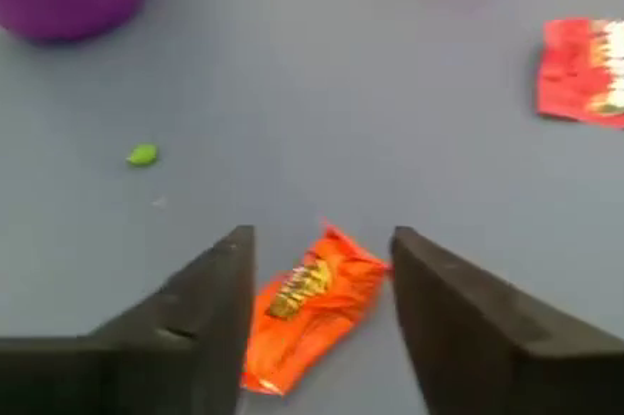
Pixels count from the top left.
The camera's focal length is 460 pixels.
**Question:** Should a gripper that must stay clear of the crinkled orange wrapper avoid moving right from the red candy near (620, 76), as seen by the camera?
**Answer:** no

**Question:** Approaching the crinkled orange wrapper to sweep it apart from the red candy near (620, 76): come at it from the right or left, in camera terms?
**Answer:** right

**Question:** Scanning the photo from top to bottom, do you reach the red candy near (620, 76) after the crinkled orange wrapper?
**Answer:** no

